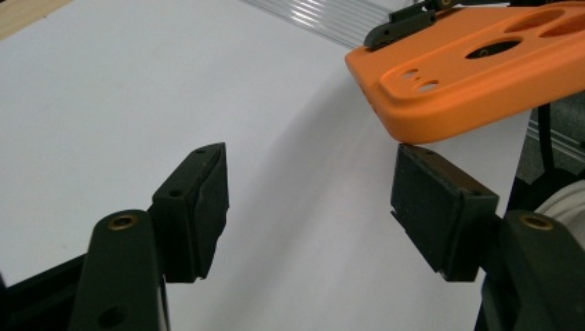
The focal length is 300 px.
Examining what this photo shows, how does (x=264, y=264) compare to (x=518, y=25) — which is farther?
(x=264, y=264)

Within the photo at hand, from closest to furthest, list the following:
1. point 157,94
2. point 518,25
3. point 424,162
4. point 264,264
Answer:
point 424,162 < point 518,25 < point 264,264 < point 157,94

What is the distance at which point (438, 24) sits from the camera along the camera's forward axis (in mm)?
168

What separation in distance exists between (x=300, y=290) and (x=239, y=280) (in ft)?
0.142

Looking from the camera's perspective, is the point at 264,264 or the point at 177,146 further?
the point at 177,146

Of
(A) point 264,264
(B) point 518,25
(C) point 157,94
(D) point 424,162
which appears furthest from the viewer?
(C) point 157,94

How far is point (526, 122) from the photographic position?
11.85 inches

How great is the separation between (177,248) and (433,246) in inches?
2.69

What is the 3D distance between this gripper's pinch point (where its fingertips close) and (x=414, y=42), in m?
0.098

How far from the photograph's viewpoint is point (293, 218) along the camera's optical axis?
0.772 ft

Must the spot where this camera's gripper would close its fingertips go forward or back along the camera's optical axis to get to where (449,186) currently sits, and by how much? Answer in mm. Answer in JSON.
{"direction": "back", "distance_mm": 35}

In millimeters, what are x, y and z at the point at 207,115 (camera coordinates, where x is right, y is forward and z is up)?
(-79, 278, 47)

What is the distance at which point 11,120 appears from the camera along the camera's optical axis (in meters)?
0.260

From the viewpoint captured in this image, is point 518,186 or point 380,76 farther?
point 518,186

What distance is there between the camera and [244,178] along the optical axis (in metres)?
0.249

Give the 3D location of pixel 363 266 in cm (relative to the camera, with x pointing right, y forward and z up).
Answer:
(5.2, 22.1, -7.5)

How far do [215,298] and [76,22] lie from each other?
0.332 m

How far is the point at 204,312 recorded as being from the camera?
19.9cm

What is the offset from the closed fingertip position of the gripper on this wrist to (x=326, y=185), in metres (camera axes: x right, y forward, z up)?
(0.018, 0.140, -0.015)

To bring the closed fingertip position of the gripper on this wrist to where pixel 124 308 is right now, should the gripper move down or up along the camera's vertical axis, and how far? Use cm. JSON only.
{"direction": "down", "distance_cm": 2.2}

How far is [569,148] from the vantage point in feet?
3.583

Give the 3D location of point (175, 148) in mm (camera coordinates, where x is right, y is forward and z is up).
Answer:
(-101, 259, 15)

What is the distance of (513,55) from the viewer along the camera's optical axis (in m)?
0.090

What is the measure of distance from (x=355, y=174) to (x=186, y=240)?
201mm

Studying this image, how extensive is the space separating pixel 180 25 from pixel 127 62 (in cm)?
7.5

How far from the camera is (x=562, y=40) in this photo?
0.085 meters

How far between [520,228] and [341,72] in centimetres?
27.7
